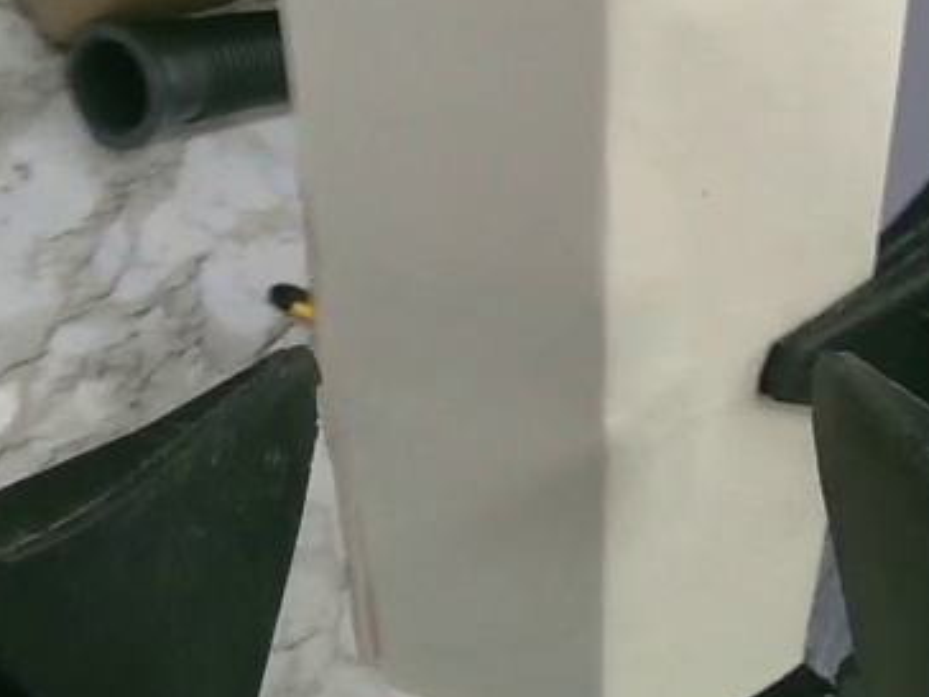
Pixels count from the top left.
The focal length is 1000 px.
Compute the lateral displacement of the black hose at pixel (149,80) from the center of the fingertips. (Unit: centimetres) Roughly is fine. Return JSON. Positive means right.
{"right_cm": -18}

How far past the fingertips, in the pointing direction, is the black hose at pixel (149,80)? (Unit: centimetres) Roughly is fine. Return JSON.
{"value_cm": 24}

